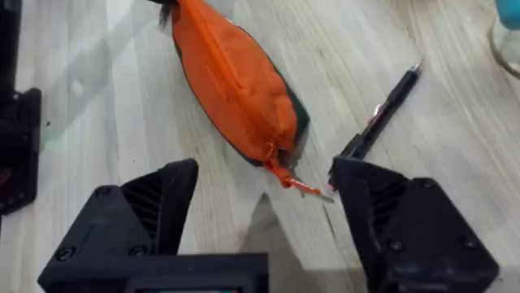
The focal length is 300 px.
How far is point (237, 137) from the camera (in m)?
0.268
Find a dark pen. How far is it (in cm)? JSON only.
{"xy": [356, 150], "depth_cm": 26.6}
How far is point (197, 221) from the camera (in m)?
0.313
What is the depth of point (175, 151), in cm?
35.3
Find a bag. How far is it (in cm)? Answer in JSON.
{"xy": [252, 105], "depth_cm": 24.0}
